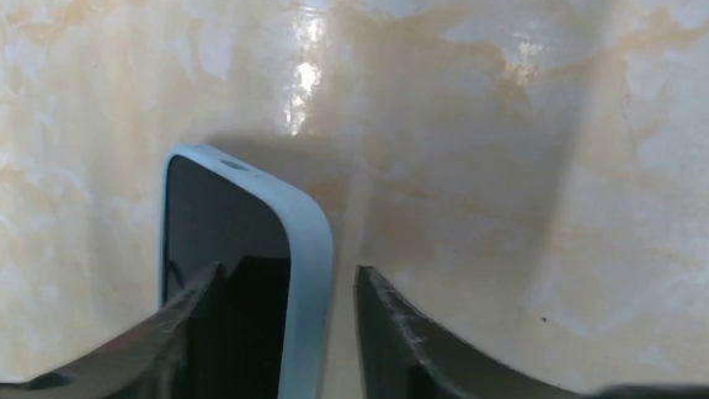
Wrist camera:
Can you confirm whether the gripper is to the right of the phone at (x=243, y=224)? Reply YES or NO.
YES
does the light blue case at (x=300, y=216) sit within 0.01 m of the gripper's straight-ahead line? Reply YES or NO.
NO
